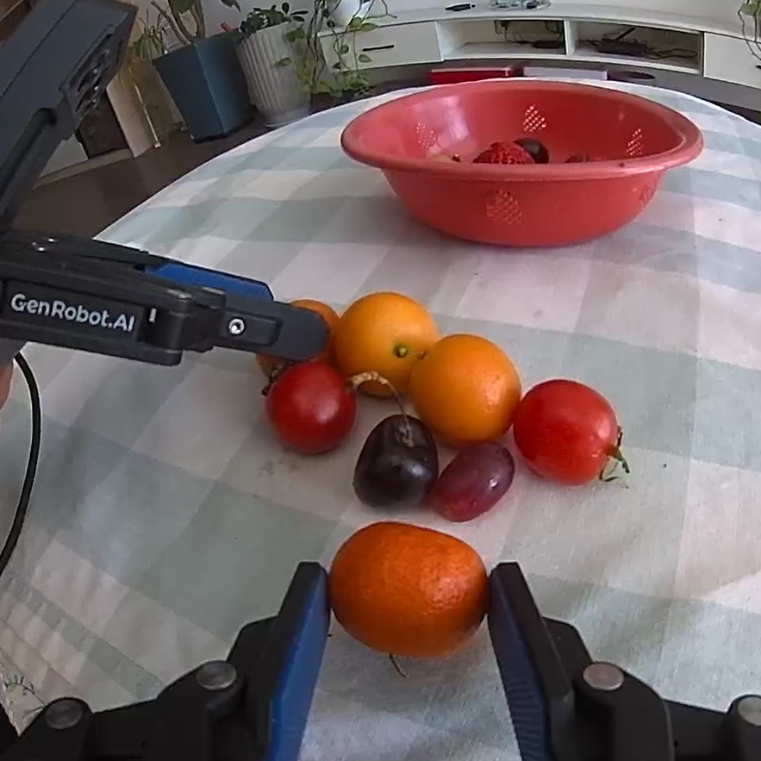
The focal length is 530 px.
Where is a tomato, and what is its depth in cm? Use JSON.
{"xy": [564, 423], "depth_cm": 15.0}
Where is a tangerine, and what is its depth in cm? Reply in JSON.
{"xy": [383, 333], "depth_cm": 17.9}
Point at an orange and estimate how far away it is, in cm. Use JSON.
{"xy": [406, 590], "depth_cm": 10.9}
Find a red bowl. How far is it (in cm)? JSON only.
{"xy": [631, 139], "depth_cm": 26.8}
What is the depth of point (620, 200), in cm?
20.9
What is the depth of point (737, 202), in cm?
26.4
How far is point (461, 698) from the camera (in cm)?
12.4
